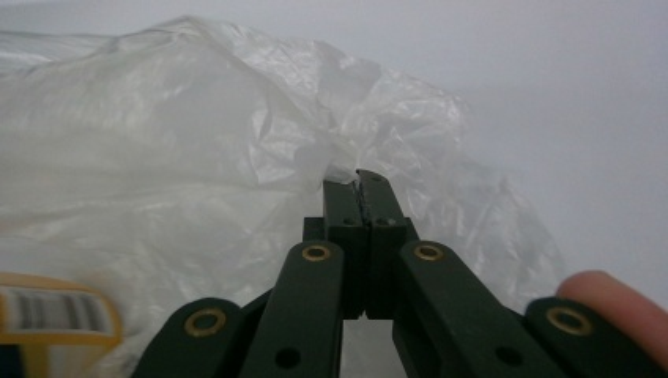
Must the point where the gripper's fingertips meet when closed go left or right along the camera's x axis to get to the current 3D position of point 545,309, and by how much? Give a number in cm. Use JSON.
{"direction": "right", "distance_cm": 2.9}

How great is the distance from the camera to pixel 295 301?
61 millimetres

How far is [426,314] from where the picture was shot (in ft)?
0.202

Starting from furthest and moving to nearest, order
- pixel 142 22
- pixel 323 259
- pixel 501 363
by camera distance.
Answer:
pixel 142 22, pixel 323 259, pixel 501 363

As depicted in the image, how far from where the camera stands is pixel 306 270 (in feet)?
0.228

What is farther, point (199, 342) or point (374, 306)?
point (374, 306)

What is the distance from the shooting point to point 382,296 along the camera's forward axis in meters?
0.081

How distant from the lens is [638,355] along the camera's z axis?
0.052 meters

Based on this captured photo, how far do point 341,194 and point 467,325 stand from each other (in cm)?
5.0

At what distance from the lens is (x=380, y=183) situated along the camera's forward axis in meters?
0.103

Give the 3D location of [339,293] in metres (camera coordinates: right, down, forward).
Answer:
(0.001, 0.020, 0.063)

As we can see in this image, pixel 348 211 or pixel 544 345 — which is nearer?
pixel 544 345

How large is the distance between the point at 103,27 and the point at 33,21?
2.56 inches

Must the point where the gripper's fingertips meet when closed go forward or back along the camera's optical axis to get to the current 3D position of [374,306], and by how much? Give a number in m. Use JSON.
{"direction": "back", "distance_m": 0.031}

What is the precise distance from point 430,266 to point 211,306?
0.043 m

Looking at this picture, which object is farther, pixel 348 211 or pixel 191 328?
pixel 348 211

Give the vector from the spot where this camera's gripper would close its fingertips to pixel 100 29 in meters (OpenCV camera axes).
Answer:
(-0.158, -0.108, 0.104)

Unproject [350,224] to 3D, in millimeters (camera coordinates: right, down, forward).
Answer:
(4, 9, 84)

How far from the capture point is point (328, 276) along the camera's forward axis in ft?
0.222

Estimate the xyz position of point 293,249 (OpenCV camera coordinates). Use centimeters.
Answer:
(-0.9, 1.4, 7.6)

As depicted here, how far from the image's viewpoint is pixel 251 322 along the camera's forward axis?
6.4 cm

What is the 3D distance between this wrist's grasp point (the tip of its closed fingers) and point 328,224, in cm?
3.2

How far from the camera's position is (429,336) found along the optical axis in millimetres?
60

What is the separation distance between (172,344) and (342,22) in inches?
7.00

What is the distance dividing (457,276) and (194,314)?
0.049 m

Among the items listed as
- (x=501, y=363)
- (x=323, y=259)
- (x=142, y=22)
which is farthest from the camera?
(x=142, y=22)
